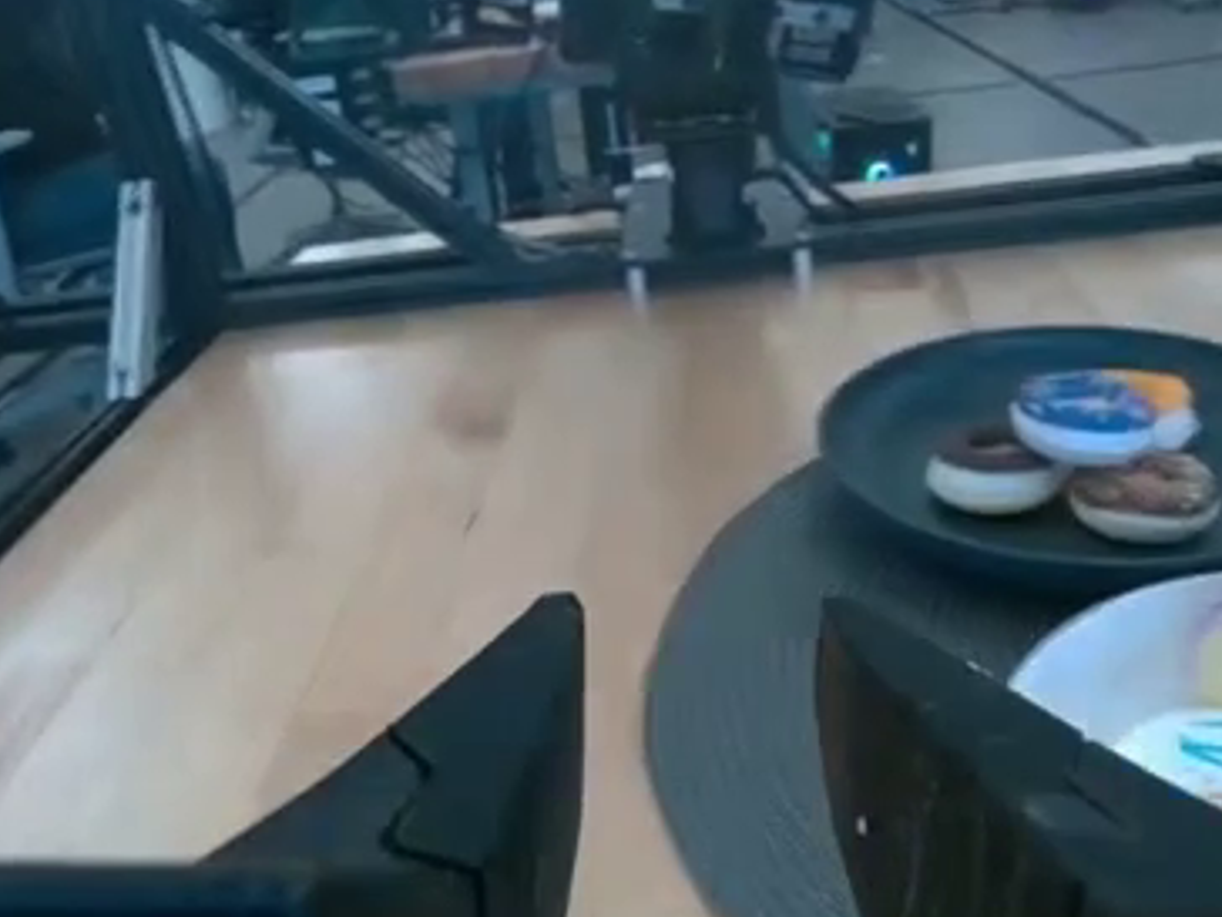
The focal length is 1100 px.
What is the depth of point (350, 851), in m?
0.060
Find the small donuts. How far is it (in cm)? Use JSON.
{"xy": [1106, 455], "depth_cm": 37.8}
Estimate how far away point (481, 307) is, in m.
0.720
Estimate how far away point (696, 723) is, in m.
0.341
